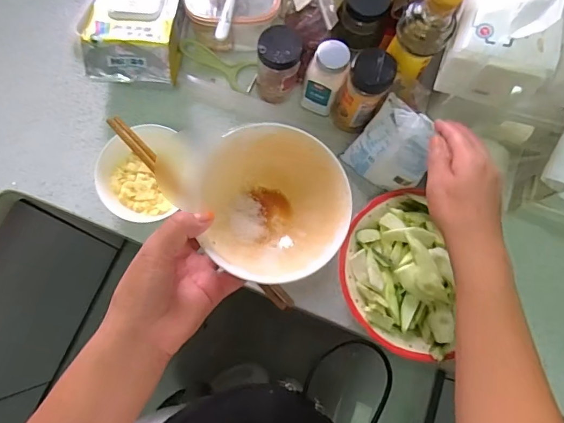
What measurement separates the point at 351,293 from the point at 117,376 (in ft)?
1.056

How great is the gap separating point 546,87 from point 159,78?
0.452 m

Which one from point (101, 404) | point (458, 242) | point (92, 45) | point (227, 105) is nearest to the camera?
point (101, 404)

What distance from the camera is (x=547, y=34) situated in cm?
41.3

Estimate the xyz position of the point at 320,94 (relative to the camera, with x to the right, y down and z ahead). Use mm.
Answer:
(52, -161, 578)

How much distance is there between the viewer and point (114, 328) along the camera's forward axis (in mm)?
290

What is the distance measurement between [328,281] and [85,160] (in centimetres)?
38.0

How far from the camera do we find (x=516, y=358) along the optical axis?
0.336 meters

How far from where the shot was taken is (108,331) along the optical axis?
292 mm

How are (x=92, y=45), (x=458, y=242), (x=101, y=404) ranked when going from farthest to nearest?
(x=92, y=45)
(x=458, y=242)
(x=101, y=404)

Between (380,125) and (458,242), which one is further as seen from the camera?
(380,125)

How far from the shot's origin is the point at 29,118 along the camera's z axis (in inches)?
23.60

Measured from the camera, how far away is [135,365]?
289mm

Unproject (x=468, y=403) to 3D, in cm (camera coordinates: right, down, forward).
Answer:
(14.4, 14.8, 35.0)

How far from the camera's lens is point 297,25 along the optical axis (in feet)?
1.857

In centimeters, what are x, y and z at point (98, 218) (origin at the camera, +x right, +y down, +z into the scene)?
(-25.3, 0.9, 57.8)

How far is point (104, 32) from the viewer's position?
20.73 inches

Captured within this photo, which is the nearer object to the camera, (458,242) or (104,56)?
(458,242)

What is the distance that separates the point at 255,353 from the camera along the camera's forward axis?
2019mm

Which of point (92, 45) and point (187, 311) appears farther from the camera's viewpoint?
point (92, 45)

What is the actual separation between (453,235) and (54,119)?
55.2 cm

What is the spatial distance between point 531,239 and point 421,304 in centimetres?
20.4

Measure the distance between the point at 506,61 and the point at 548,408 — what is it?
0.297 m
